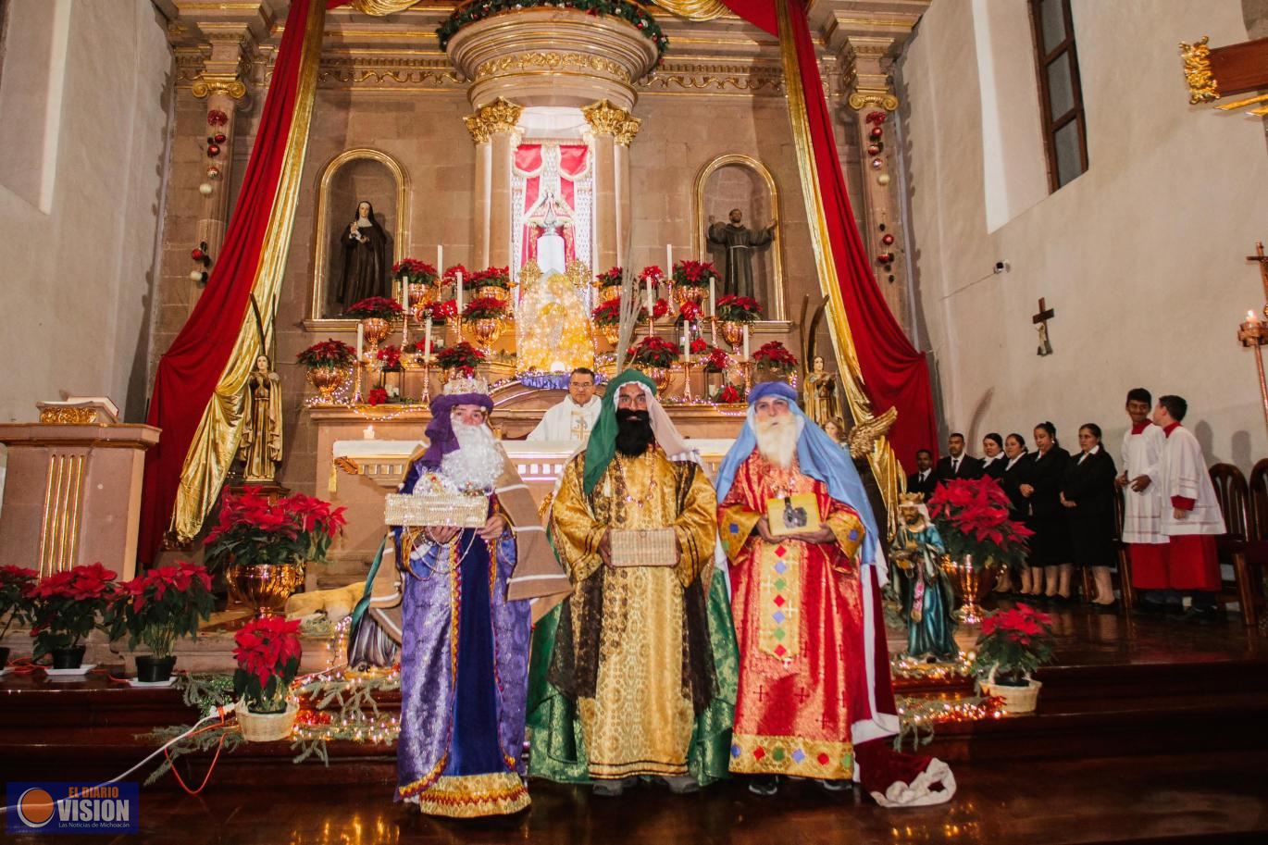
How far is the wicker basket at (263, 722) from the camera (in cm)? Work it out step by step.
Endpoints: (235, 717), (296, 717)
Physical size ≈ 27.3 cm
Size in pixels = 296 - 235 = 61 px
Focal length ≈ 930 px
Depth = focal length × physical size / size in pixels = 930 × 27.3 / 61 = 416.2 cm
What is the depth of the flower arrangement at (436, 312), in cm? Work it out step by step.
Endpoints: (419, 318), (458, 313)
Physical size ≈ 37.5 cm
Size in pixels = √((458 - 419)² + (318 - 313)²) = 39 px
Depth = focal length × physical size / size in pixels = 930 × 37.5 / 39 = 894.2 cm
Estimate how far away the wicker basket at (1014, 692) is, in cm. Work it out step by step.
Endpoints: (979, 684), (1041, 684)
Physical size ≈ 30.5 cm
Size in pixels = 1041 - 979 = 62 px
Depth = focal length × physical size / size in pixels = 930 × 30.5 / 62 = 457.5 cm
